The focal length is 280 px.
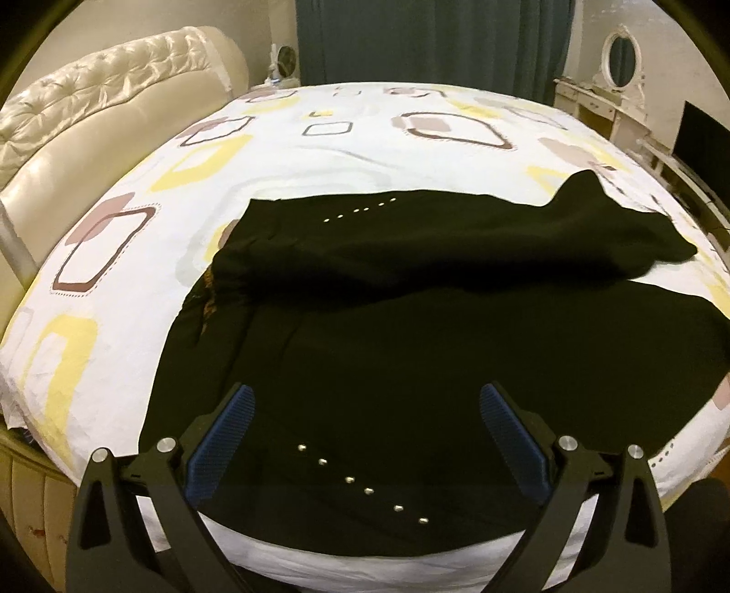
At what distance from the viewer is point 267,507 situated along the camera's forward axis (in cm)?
11.5

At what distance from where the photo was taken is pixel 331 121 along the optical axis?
0.555 m

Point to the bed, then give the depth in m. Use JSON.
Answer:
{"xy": [365, 137], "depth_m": 0.459}

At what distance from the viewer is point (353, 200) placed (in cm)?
29.3

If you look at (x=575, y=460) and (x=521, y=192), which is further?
(x=521, y=192)

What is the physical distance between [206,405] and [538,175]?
54.3 centimetres

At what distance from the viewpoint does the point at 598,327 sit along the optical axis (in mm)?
182

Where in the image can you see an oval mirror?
(621, 69)

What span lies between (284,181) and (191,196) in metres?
0.169

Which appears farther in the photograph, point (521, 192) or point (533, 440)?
point (521, 192)

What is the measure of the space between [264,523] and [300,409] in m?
0.075

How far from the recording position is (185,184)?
0.400 meters

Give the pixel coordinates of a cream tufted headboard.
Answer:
(91,123)

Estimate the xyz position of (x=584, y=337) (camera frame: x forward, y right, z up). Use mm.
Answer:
(177, 177, -26)

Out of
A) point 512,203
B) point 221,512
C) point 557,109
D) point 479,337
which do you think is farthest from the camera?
point 557,109

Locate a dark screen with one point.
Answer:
(703,137)

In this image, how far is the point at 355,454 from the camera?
0.138 meters

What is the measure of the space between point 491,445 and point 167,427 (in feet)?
0.678

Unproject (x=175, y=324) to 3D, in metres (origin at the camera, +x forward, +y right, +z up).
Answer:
(0.197, -0.164, -0.016)

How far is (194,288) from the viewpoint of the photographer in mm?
215

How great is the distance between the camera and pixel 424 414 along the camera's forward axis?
0.151m
